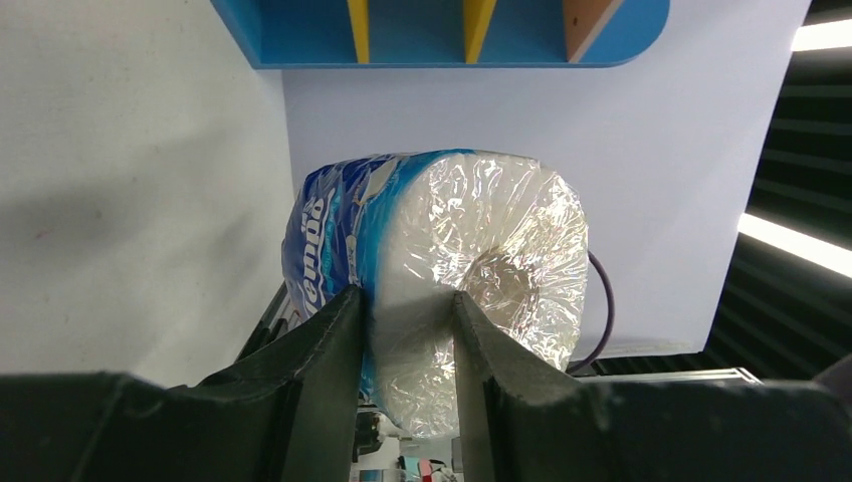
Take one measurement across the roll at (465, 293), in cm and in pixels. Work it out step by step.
True size ≈ 11.9 cm
Edge pixels: (291, 293), (583, 293)
Size in pixels = 583 − 291 = 292 px
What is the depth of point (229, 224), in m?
0.45
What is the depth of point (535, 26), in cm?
55.4
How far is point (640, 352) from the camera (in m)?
1.02
